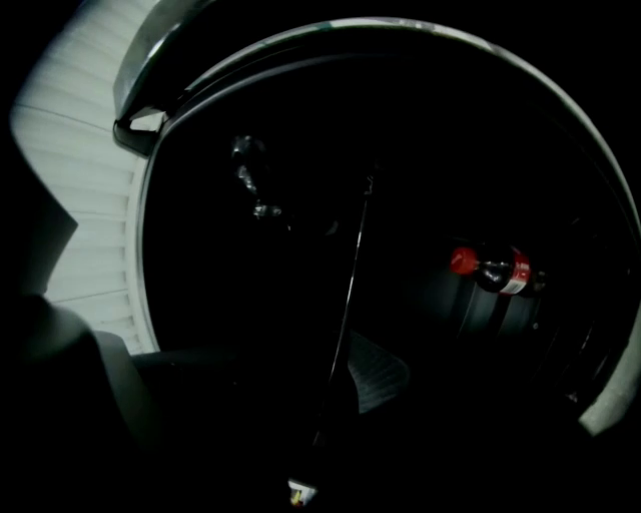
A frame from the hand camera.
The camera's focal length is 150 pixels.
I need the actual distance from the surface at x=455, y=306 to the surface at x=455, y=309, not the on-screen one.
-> 0.8cm
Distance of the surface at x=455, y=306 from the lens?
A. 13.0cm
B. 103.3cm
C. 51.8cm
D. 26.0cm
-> D
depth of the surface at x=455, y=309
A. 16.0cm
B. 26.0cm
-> B
